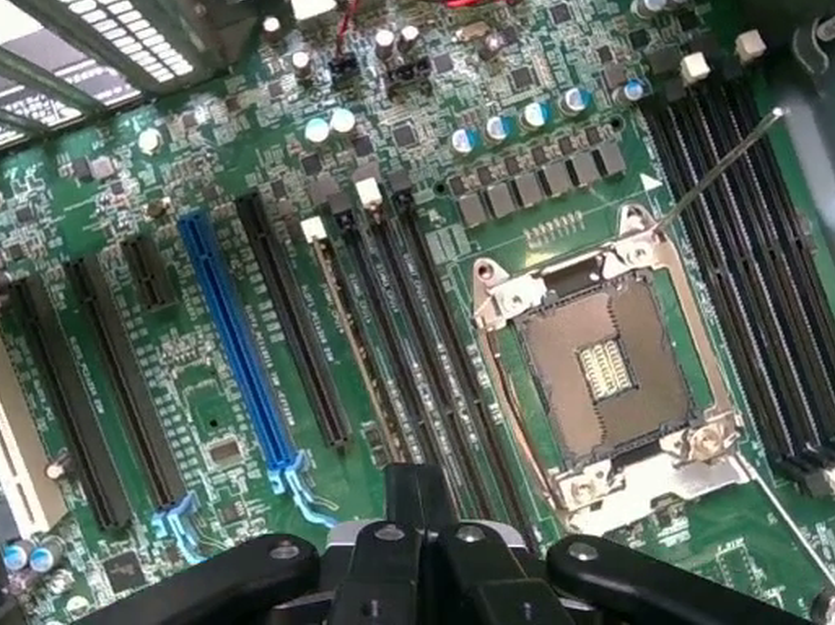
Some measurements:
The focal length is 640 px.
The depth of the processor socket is 23 cm.
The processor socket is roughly 8 cm across.
